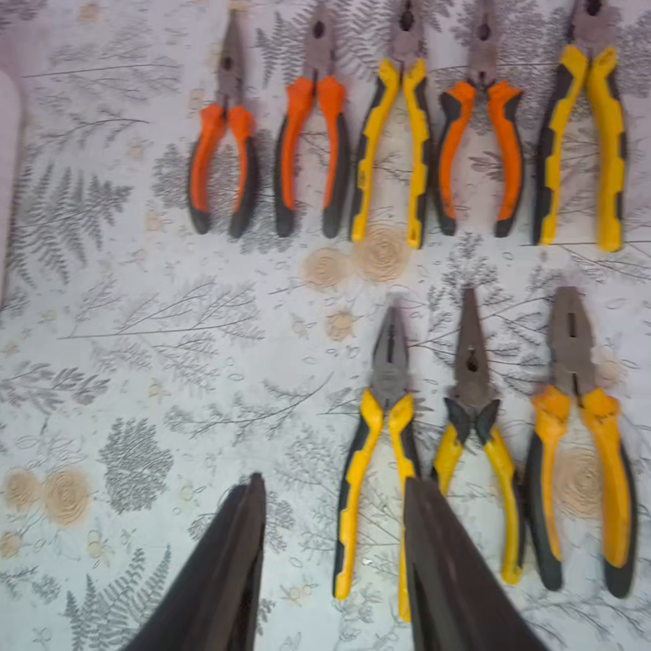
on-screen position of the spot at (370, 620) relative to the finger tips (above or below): below
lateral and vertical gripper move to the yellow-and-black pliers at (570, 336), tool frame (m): right by 0.144, then down by 0.056
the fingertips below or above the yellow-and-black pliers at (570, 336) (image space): below
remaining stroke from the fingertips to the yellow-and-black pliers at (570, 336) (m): 0.147
